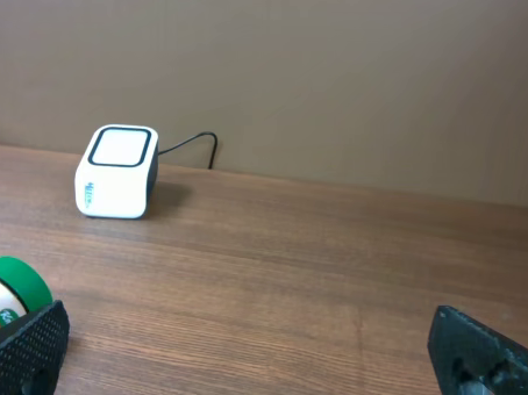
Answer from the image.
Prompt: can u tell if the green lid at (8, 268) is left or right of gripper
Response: That's left.

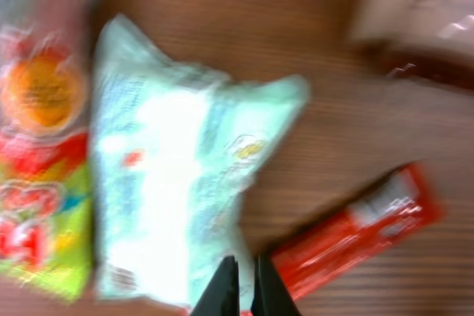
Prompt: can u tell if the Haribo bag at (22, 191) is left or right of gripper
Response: That's left.

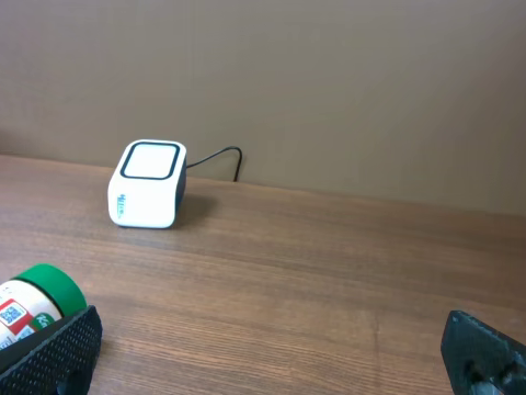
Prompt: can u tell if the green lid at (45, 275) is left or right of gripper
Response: That's left.

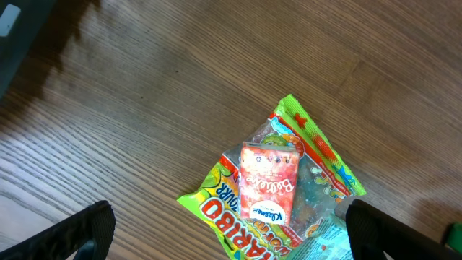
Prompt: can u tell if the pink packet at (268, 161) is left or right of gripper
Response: That's right.

